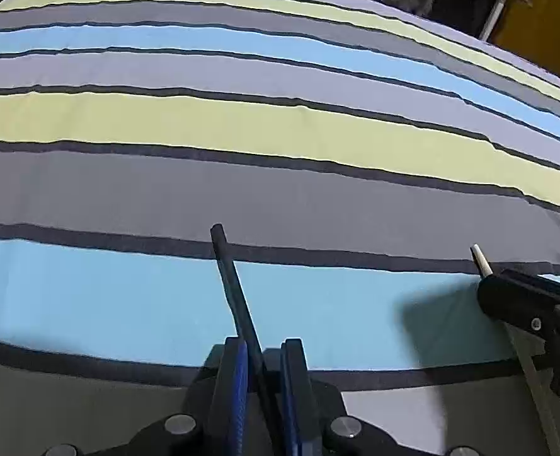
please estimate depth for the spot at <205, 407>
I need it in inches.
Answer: 3.4
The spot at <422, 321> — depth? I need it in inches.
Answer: 5.8
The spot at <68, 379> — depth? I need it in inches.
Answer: 4.2
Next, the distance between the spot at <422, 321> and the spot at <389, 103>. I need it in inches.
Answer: 6.0
